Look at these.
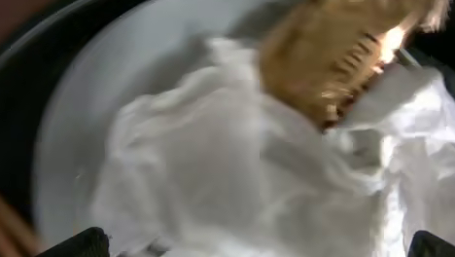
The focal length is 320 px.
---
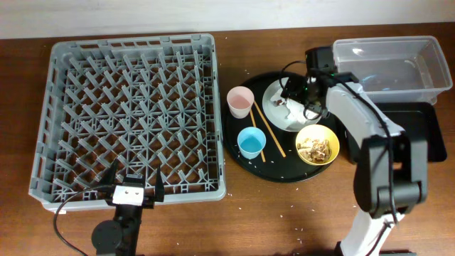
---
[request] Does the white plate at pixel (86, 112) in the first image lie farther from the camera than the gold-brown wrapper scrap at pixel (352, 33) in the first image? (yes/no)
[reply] Yes
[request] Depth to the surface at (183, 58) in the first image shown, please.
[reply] 15.2 cm
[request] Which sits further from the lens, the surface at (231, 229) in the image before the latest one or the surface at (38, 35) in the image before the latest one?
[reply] The surface at (38, 35) in the image before the latest one
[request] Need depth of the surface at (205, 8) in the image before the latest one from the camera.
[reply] 14.4 cm
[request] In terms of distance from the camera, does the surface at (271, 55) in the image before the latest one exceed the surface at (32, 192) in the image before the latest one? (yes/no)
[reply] No
